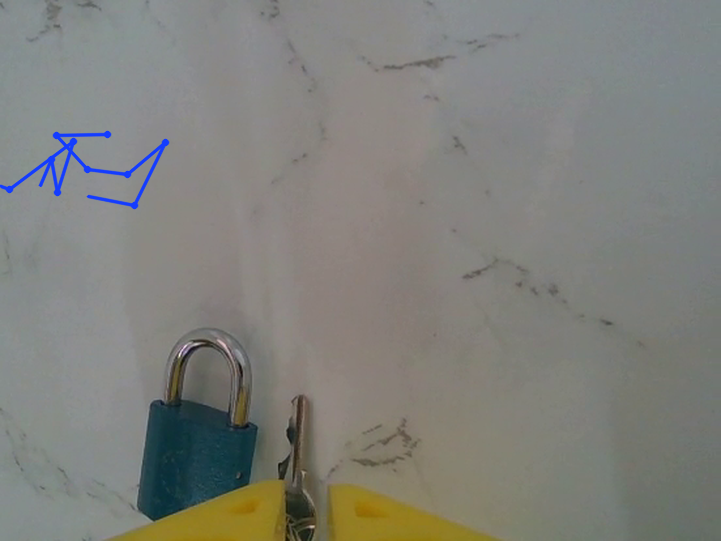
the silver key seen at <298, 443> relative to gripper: 0.2 centimetres to the left; 0.4 centimetres up; 1.4 centimetres forward
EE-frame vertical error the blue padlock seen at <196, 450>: 0.3 centimetres up
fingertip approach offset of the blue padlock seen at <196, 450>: 1.2 centimetres
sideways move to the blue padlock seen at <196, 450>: 2.2 centimetres to the left
